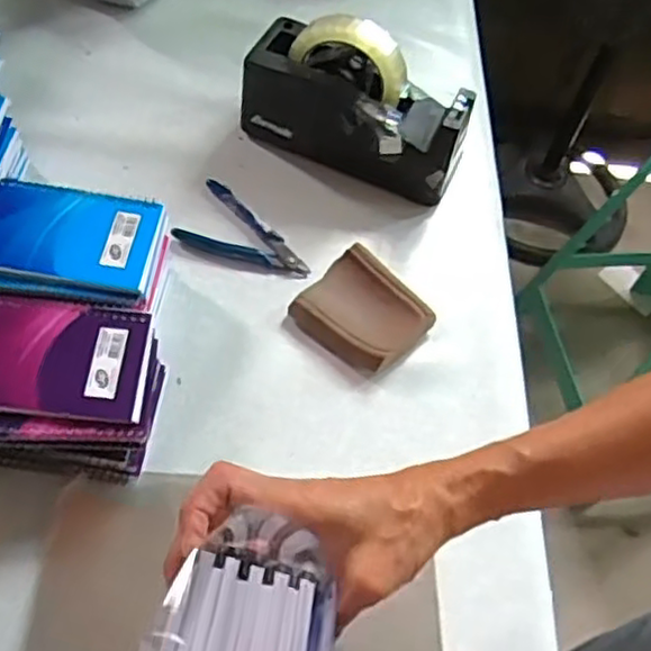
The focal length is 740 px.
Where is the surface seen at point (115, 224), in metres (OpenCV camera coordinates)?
(-0.159, -0.077, 0.538)

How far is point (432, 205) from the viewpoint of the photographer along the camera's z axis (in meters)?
0.68

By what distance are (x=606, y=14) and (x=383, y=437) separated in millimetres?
1131

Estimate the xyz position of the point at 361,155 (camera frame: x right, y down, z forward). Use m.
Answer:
(0.031, -0.155, 0.661)

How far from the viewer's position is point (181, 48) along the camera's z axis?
76.6 centimetres

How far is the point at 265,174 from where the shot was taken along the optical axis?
0.67m

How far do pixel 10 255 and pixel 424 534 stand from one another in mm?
352

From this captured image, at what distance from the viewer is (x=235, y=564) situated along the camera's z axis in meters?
0.34

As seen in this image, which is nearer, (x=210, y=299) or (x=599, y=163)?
(x=210, y=299)

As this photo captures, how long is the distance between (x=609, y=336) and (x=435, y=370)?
4.154 ft

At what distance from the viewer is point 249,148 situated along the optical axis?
2.254 feet

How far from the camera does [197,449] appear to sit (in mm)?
541

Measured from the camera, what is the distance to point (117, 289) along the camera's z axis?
20.19 inches

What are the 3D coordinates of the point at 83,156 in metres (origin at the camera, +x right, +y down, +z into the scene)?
(-0.229, -0.160, 0.664)

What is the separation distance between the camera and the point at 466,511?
396 mm

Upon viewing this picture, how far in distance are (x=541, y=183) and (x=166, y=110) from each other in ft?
4.29

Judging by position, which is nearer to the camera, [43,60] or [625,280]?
[43,60]

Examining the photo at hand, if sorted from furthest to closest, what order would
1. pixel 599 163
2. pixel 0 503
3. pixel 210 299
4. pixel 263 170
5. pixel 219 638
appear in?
1. pixel 599 163
2. pixel 263 170
3. pixel 210 299
4. pixel 0 503
5. pixel 219 638

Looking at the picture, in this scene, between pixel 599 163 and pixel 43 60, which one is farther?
pixel 599 163

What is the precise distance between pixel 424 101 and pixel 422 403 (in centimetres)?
26.7

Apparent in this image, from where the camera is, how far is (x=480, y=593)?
1.696ft

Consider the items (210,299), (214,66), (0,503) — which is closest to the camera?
(0,503)

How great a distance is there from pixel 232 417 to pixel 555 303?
4.416ft
